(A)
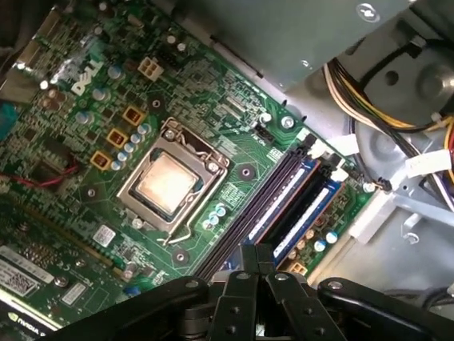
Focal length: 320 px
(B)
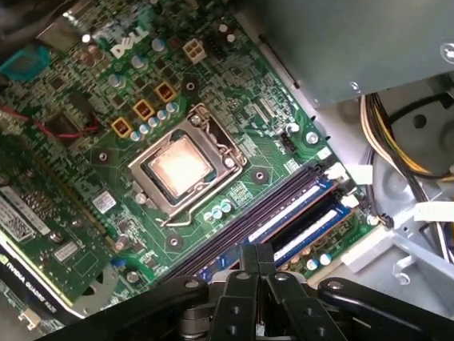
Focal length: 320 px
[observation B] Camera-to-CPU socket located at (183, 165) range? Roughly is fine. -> 0.21 metres
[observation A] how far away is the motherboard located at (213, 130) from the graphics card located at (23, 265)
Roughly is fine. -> 0.13 metres
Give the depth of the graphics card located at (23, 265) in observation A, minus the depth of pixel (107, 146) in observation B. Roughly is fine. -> -0.05 metres
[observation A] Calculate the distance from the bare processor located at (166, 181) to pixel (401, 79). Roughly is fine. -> 0.18 metres
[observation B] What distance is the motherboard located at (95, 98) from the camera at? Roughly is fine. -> 0.21 metres
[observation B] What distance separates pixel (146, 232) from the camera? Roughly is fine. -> 0.22 metres
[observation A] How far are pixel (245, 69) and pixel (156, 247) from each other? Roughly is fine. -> 0.14 metres
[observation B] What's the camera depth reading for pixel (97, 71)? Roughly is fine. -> 0.21 metres
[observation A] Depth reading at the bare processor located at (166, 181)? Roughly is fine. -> 0.21 metres
